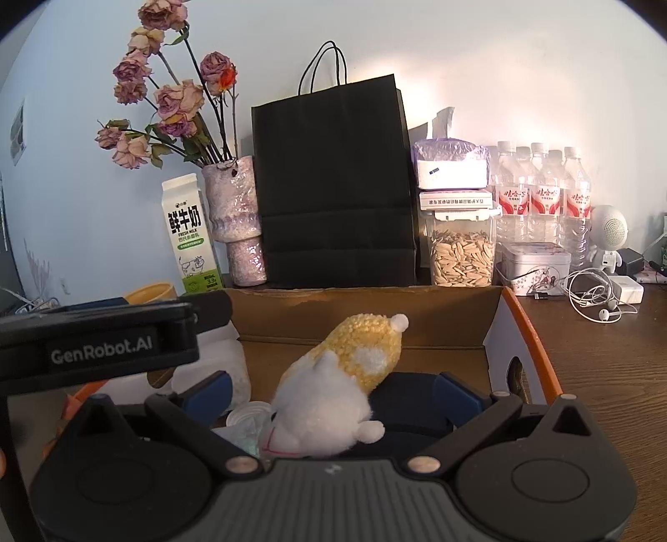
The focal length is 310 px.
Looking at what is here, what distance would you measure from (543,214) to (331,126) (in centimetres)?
36.7

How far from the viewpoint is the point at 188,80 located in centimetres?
35.6

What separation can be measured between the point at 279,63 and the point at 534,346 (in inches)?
24.80

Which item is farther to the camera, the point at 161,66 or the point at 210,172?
the point at 161,66

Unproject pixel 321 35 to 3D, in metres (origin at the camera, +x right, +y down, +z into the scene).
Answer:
(-0.024, -0.502, 0.426)

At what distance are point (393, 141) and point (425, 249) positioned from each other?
17.1 centimetres

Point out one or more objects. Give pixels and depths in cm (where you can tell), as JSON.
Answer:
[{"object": "box", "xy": [417, 317], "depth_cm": 30.3}, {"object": "plush toy", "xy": [354, 359]}]

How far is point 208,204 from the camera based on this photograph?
521mm

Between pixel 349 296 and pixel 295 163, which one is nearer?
pixel 349 296

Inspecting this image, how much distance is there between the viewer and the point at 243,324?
1.219 ft

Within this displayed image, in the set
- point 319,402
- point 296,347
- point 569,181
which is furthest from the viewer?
point 569,181

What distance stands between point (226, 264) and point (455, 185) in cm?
46.2

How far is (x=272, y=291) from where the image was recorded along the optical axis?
342 mm

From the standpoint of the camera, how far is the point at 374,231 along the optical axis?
0.454m

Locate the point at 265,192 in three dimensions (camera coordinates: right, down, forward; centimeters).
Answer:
(-11.5, -18.2, 49.0)

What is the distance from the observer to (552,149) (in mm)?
394

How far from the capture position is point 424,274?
478 mm

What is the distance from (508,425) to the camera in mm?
73
